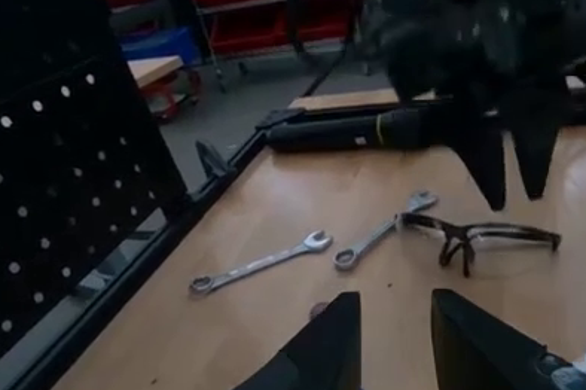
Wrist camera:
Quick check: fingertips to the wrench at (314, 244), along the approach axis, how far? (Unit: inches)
13.3 in.

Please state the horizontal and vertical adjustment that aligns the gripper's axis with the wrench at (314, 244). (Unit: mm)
Left: 46 mm and down: 119 mm.

